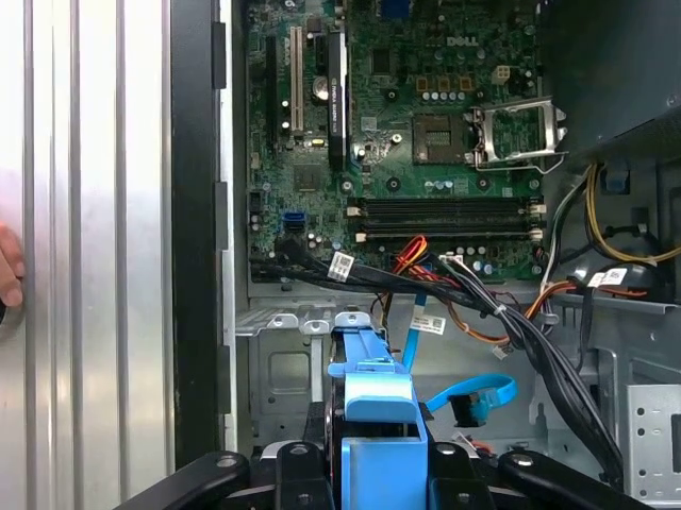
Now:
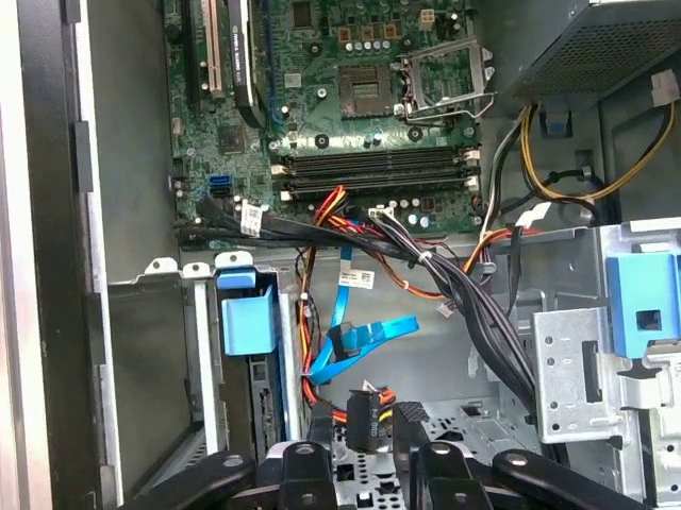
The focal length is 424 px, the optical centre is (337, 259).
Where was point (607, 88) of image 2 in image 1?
[672, 155]
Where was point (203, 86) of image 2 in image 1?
[284, 125]
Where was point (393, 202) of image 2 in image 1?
[460, 249]
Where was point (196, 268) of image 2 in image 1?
[316, 325]
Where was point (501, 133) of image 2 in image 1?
[563, 185]
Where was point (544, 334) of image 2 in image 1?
[636, 405]
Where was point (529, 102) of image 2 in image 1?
[595, 161]
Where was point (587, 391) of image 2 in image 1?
[674, 461]
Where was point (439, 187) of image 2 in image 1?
[505, 237]
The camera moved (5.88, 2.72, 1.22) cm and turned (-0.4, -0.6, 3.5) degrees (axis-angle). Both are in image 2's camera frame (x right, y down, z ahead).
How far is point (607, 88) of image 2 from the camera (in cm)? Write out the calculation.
Same point in image 1: (672, 155)
Lens distortion: small
Corrected for the turn = (672, 155) rotated by (0.4, 0.6, -3.5) degrees = (673, 130)
Parallax in x = 673 − 607 = 66 px
Pixels from centre = 673 − 337 = 336 px
Depth = (focal length × move right − pixels from centre × move ahead) ÷ parallax = (424 × 5.88 − 336 × 1.22) ÷ 66 = (2493.12 − 409.92) ÷ 66 = 2083.2 ÷ 66 = 31.6 cm
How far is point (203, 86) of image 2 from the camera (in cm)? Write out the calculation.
Same point in image 1: (284, 125)
Lens distortion: small
Corrected for the turn = (284, 125) rotated by (0.4, 0.6, -3.5) degrees = (280, 125)
Parallax in x = 280 − 203 = 77 px
Pixels from centre = 280 − 337 = -57 px
Depth = (focal length × move right − pixels from centre × move ahead) ÷ parallax = (424 × 5.88 − (-57) × 1.22) ÷ 77 = (2493.12 − (-69.54)) ÷ 77 = 2562.66 ÷ 77 = 33.3 cm
